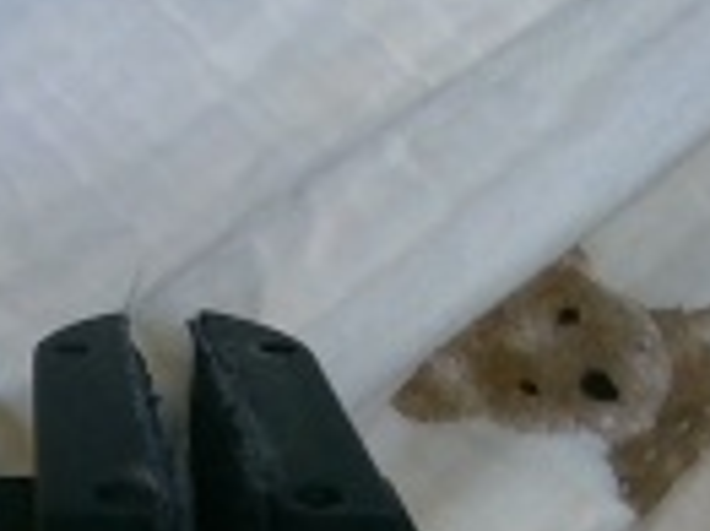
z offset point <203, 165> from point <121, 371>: 73 millimeters
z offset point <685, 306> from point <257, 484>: 95 millimeters
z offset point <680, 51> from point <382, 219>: 34 millimeters
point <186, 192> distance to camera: 165 millimeters
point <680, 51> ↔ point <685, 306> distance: 35 millimeters
